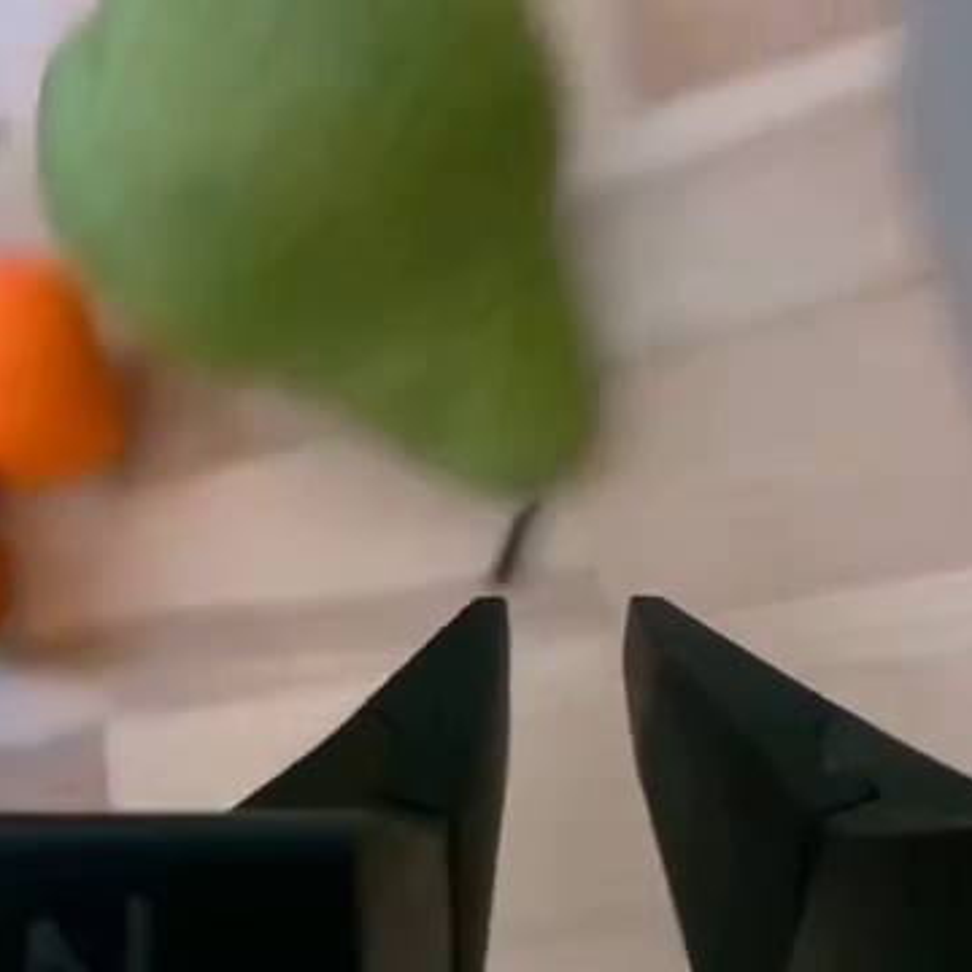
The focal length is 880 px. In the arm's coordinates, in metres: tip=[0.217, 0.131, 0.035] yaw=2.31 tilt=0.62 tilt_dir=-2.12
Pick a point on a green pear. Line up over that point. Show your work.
Green pear: at (298, 147)
Going straight down, the gripper lands at: (588, 665)
Offset right in the picture ≈ -0.029 m
Offset up in the picture ≈ 0.062 m
Picture right, in the arm's axes = (cos(yaw), sin(yaw)) = (cos(2.31), sin(2.31)) = (-0.674, 0.739)
Picture up, in the arm's axes = (-sin(yaw), cos(yaw)) = (-0.739, -0.674)
Move = offset right * picture right + offset up * picture up = -0.029 * (-0.674, 0.739) + 0.062 * (-0.739, -0.674) = (-0.026, -0.063) m
New position = tip + move = (0.217, 0.131) + (-0.026, -0.063) = (0.191, 0.068) m
Distance to move = sqrt((-0.026)^2 + (-0.063)^2) = 0.068 m
Lined up already (within 0.02 m)? 0.068 >= 0.02, so no
